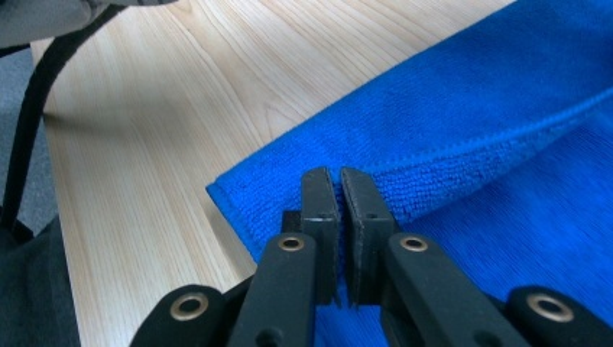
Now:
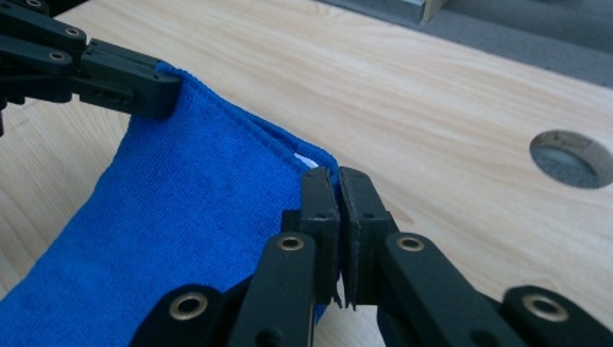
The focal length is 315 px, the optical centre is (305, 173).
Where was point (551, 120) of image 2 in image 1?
out of view
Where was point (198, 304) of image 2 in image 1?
on the gripper
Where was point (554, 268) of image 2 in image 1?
out of view
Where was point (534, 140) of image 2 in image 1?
out of view
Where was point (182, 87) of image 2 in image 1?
moved
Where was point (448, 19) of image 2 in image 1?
out of view
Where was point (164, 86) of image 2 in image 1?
moved
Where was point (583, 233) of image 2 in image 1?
out of view
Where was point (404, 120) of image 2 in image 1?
out of view
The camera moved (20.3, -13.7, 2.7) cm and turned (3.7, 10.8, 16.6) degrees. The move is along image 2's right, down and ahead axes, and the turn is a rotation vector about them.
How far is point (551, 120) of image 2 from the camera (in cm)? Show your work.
In image 1: out of view, so can't triangulate
Estimated depth ≈ 22.7 cm
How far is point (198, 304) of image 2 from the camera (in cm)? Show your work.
In image 1: it moves with the camera, so can't triangulate
Estimated depth ≈ 5.6 cm
